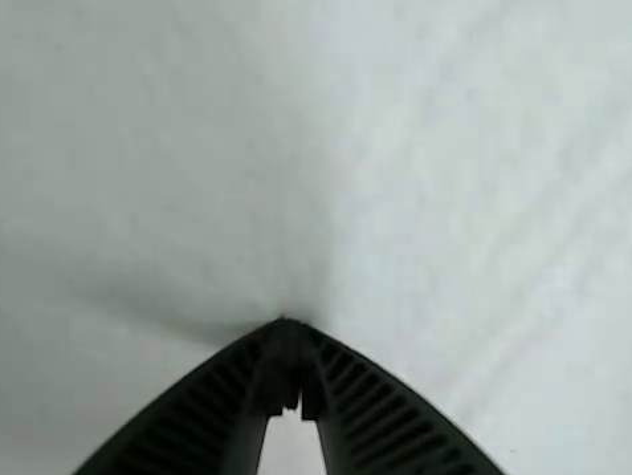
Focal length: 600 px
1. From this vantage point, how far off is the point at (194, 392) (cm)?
Roughly 10.2 centimetres from the viewpoint.
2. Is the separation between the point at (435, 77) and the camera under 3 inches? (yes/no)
no
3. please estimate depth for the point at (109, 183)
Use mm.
120 millimetres, roughly.
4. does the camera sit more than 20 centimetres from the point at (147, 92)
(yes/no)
no
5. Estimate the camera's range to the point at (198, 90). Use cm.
Approximately 11.3 centimetres.
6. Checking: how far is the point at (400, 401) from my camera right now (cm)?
That's 10.1 centimetres.
